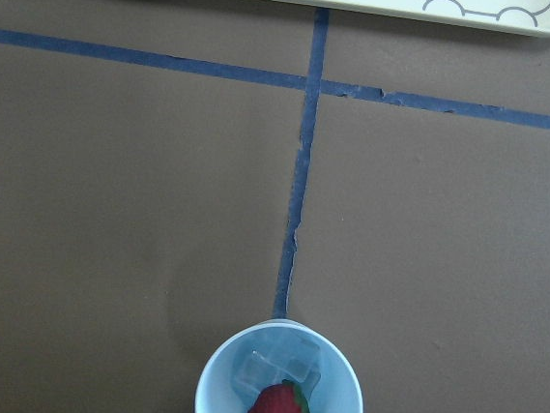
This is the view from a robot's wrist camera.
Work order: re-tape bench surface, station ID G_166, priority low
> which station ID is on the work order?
G_166
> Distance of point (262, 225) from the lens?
Approximately 0.300m.
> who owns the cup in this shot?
can't tell from the photo
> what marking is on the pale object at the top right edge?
grey curved, scalloped outlines
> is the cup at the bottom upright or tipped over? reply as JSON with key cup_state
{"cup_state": "upright"}
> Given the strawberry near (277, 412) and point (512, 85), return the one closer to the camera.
The strawberry near (277, 412) is the nearer one.
